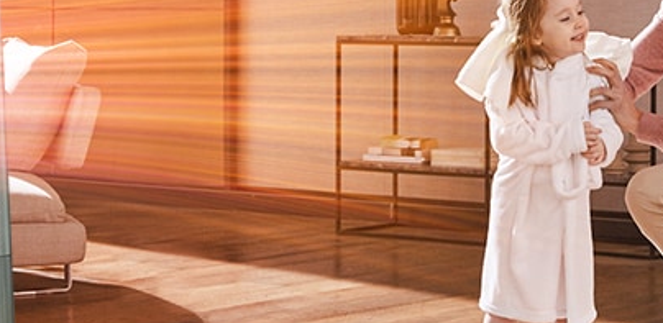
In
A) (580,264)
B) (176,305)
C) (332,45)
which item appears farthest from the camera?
(332,45)

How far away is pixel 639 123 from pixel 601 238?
3.07m

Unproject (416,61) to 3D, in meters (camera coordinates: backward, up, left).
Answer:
(-7.43, 0.42, -0.35)

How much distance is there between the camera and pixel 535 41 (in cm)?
378

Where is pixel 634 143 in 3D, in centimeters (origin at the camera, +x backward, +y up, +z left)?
(-657, 7, -113)

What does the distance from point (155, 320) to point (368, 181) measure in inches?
106

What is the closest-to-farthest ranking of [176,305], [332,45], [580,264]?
1. [580,264]
2. [176,305]
3. [332,45]

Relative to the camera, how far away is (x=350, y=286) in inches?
224

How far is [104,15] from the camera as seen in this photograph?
336 inches

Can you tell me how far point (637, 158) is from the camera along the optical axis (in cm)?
649

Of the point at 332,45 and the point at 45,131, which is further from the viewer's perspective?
the point at 332,45

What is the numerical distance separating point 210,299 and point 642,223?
1968 millimetres

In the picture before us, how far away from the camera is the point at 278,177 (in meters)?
7.97

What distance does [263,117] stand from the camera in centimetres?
801

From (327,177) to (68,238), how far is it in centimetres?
251

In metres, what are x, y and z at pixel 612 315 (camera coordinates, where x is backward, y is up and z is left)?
(-5.10, -0.44, -0.81)

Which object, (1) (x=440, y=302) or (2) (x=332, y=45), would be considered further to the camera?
(2) (x=332, y=45)

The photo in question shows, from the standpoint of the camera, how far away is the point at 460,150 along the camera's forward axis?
22.6 ft

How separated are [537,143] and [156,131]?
487 cm

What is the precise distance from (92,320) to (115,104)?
362 centimetres

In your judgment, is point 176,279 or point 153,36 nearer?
point 176,279

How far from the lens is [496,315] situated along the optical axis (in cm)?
377

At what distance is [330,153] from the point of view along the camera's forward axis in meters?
7.75
